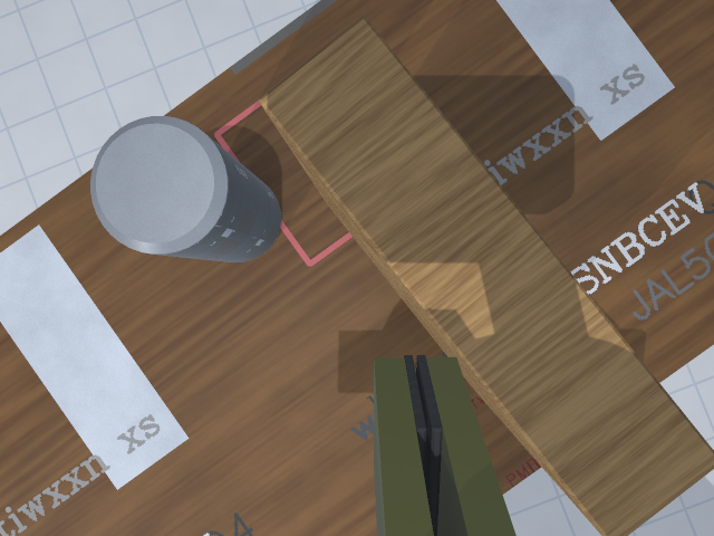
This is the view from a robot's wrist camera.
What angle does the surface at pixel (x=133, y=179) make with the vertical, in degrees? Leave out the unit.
90
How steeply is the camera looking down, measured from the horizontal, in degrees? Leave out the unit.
88
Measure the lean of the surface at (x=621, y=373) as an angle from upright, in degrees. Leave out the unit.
90
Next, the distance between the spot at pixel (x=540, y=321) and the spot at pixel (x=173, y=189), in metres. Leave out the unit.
0.14
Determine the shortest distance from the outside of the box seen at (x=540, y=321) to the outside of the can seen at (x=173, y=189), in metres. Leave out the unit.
0.03
